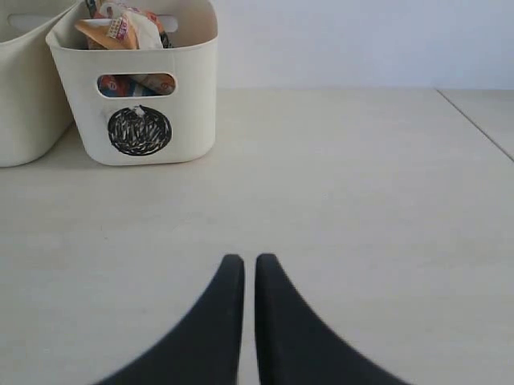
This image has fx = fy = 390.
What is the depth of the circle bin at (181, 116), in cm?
40.5
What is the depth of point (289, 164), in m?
0.486
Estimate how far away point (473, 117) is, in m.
0.601
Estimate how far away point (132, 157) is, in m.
0.464
